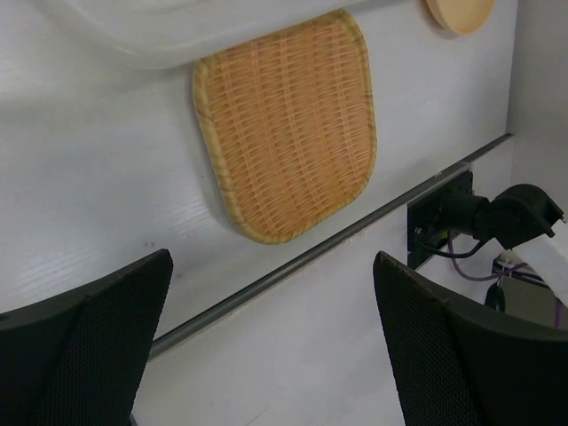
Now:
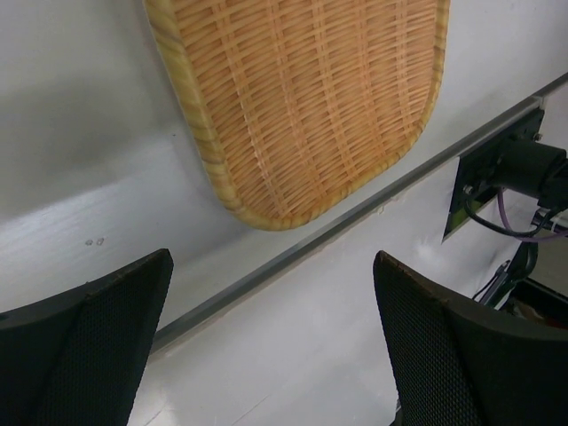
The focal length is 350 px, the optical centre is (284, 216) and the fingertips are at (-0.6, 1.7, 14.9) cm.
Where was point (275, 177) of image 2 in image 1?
[266, 207]
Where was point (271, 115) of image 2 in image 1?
[262, 166]
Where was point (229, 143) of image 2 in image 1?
[237, 180]
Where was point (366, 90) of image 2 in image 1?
[325, 152]
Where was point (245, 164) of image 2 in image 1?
[247, 195]
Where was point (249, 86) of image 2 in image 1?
[249, 147]
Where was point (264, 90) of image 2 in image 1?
[258, 149]
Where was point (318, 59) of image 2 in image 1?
[291, 133]
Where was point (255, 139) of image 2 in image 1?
[252, 180]
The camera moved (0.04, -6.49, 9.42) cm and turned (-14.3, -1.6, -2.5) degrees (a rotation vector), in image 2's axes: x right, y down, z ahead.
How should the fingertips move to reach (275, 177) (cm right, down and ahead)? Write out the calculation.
Match in image 1: (266, 207)
Lens distortion: small
Corrected for the turn = (266, 207) rotated by (14.3, 1.6, 2.5) degrees = (278, 117)
Parallax in y = 117 − 177 = -60 px
Pixels from centre = 117 − 216 = -99 px
Depth = (focal length × move down − pixels from centre × move ahead) ÷ parallax = (350 × (-6.49) − (-99) × 9.42) ÷ (-60) = (-2271.5 − (-932.58)) ÷ (-60) = -1338.92 ÷ (-60) = 22.3 cm
Right of the camera = (x − centre x) × depth ÷ focal length = (275 − 284) × 22.3 ÷ 350 = -0.6 cm
Down from the camera = (y − centre y) × depth ÷ focal length = (177 − 216) × 22.3 ÷ 350 = -2.5 cm
Offset = (right, down, depth) − fingertips = (-0.6, -2.5, 22.3) − (-0.6, 1.7, 14.9) = (0.0, -4.2, 7.4) cm
If I closed now, would that point be between the fingertips? no
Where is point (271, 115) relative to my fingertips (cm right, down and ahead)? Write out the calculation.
Match in image 1: (262, 166)
Lens distortion: small
Corrected for the turn = (262, 166) rotated by (14.3, 1.6, 2.5) degrees = (275, 71)
Parallax in y = 71 − 115 = -44 px
Pixels from centre = 71 − 216 = -145 px
Depth = (focal length × move down − pixels from centre × move ahead) ÷ parallax = (350 × (-6.49) − (-145) × 9.42) ÷ (-44) = (-2271.5 − (-1365.9)) ÷ (-44) = -905.6 ÷ (-44) = 20.6 cm
Right of the camera = (x − centre x) × depth ÷ focal length = (271 − 284) × 20.6 ÷ 350 = -0.8 cm
Down from the camera = (y − centre y) × depth ÷ focal length = (115 − 216) × 20.6 ÷ 350 = -5.9 cm
Offset = (right, down, depth) − fingertips = (-0.8, -5.9, 20.6) − (-0.6, 1.7, 14.9) = (-0.2, -7.6, 5.7) cm
If I closed now, would that point be between the fingertips? no
